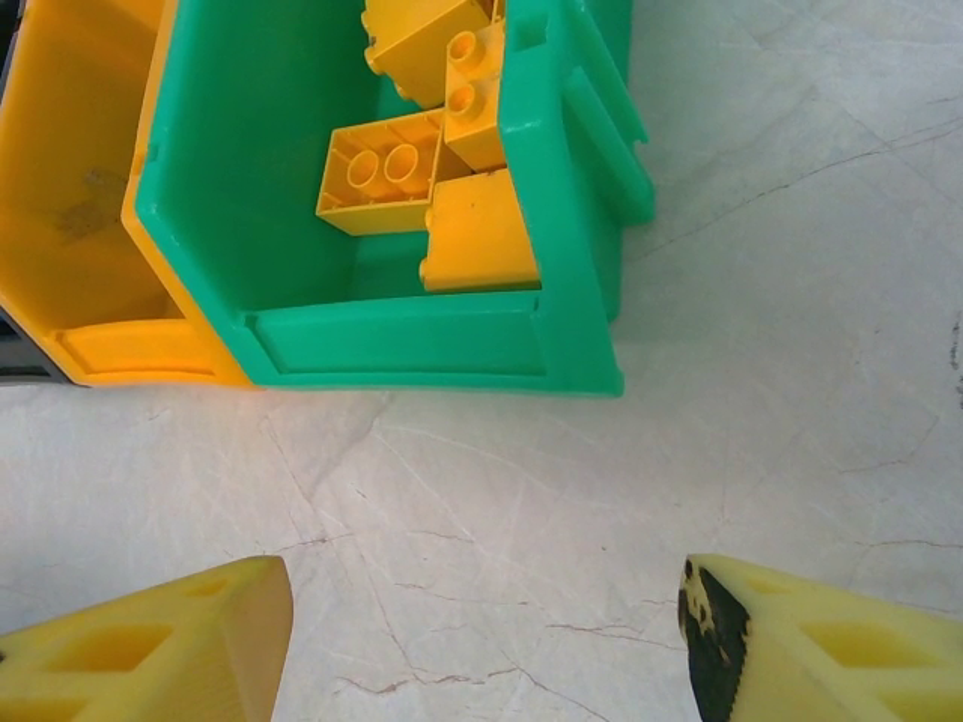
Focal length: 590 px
[request] Check whether the yellow bin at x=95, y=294 sits less than 0.5 metres away from the jaw tips. Yes or no?
[reply] yes
